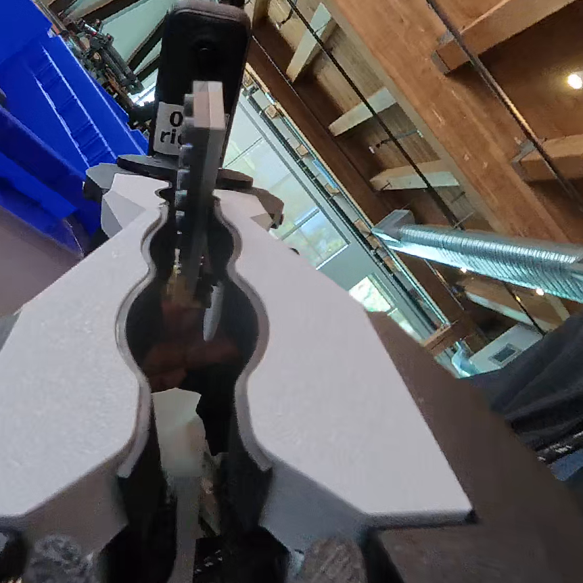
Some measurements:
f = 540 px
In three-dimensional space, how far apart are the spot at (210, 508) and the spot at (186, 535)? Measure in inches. 2.3
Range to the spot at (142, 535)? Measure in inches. 10.6
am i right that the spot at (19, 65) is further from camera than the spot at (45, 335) Yes.
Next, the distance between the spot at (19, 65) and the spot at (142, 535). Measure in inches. 22.0
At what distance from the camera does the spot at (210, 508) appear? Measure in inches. 15.0
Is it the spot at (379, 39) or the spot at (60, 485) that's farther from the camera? spot at (379, 39)
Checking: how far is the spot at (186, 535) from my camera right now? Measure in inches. 12.7
